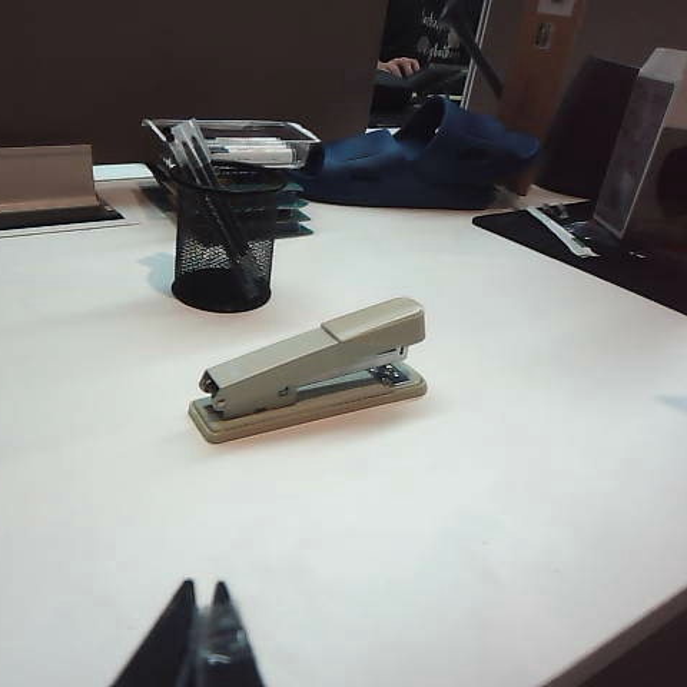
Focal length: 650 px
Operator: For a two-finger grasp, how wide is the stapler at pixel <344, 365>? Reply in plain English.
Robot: Probably around 0.053 metres.
